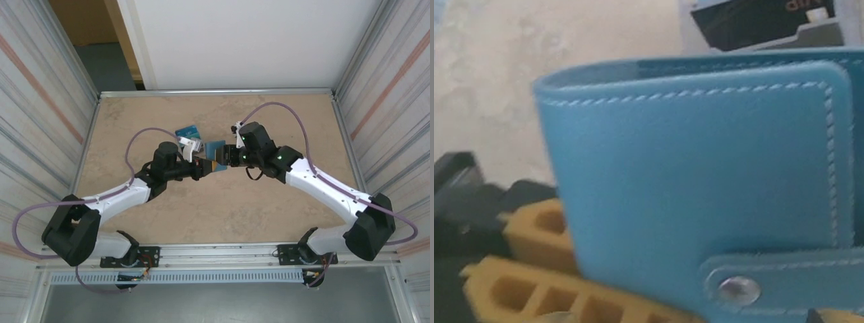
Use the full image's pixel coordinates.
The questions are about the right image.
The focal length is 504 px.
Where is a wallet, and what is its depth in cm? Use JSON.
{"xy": [707, 195], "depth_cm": 11.3}
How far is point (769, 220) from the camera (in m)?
0.114
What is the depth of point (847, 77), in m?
0.098
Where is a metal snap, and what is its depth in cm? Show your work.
Pixel: (735, 290)
Edge pixels: (718, 284), (759, 296)
Span in the image = sqrt((759 - 718)**2 + (296 - 284)**2) = 43 px
True span ~ 1.0 cm
Distance = focal length * true span / span in the image = 504 * 1.0 / 43 = 11.7 cm
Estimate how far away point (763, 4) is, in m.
0.299
